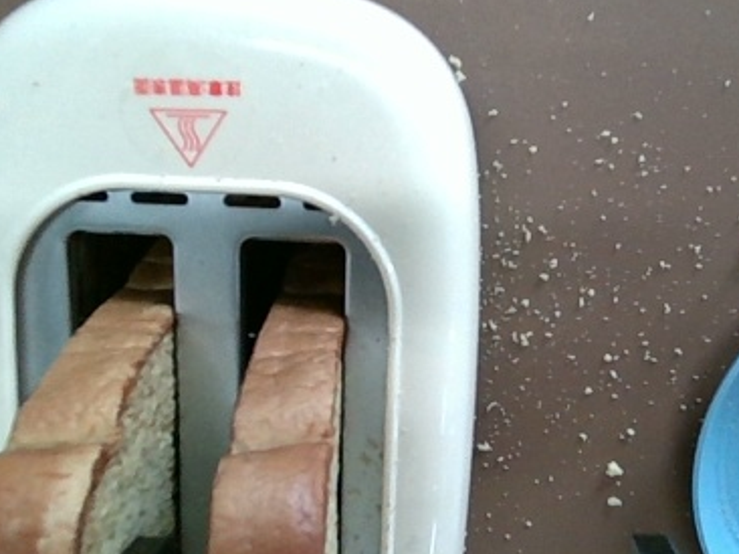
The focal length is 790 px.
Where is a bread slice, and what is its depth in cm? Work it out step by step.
Location: (273, 526)
Edge pixels: (214, 488), (335, 491)
Size in pixels = √((335 - 214)² + (491 - 488)²) = 121 px
True size ≈ 2.1 cm
Depth = focal length · true size / size in pixels = 790 · 2.1 / 121 = 13.7 cm
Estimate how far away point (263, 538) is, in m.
0.13
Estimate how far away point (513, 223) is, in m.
0.34
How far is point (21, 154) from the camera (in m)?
0.18
